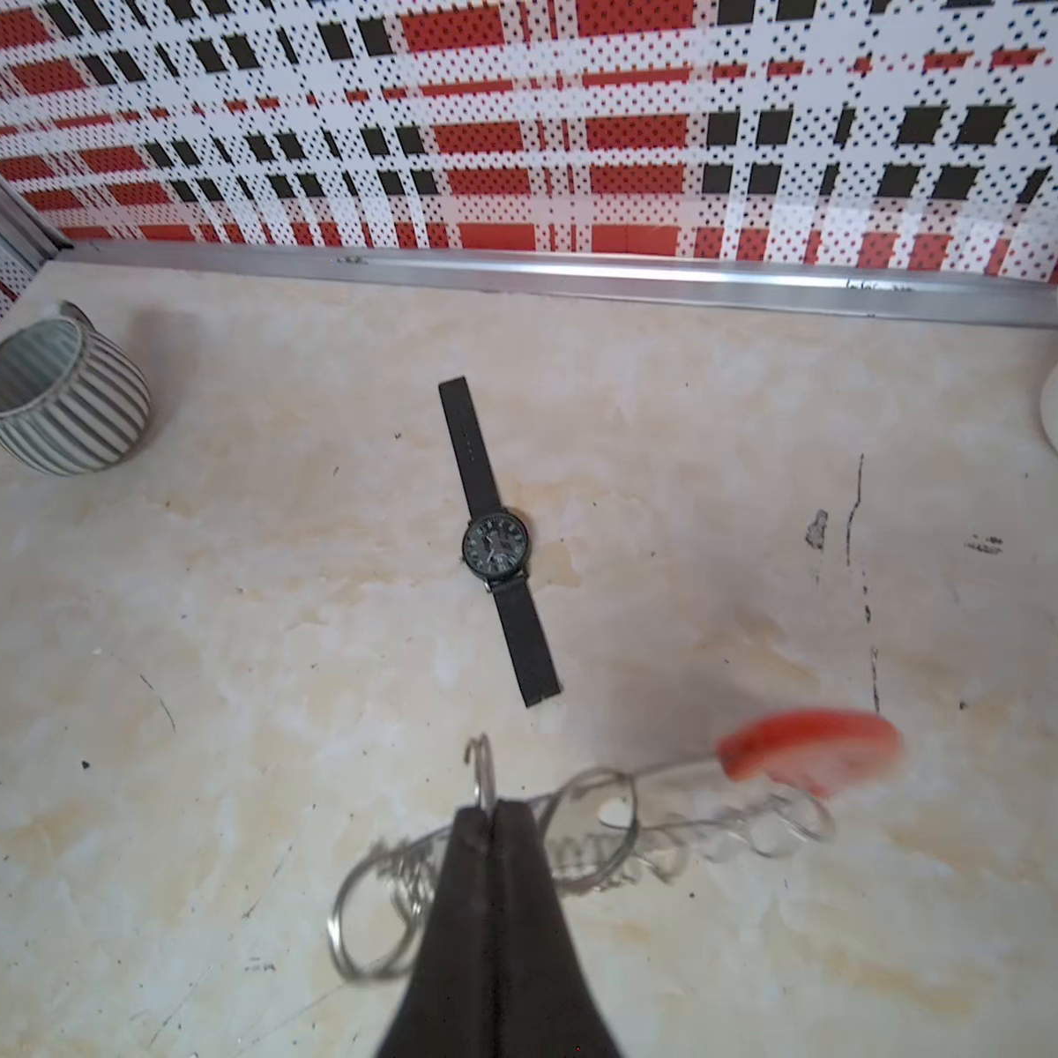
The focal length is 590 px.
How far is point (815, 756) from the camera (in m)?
0.275
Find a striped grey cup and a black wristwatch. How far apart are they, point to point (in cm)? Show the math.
Striped grey cup: at (61, 398), depth: about 39.6 cm
Black wristwatch: at (495, 538), depth: about 35.3 cm
Offset across the image: about 30.3 cm
Depth offset = 39.6 - 35.3 = 4.3 cm
Straight-line distance = sqrt(offset across the image^2 + depth offset^2) = sqrt(30.3^2 + 4.3^2) = 30.6 cm
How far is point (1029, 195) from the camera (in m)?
0.356
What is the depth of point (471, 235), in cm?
51.4
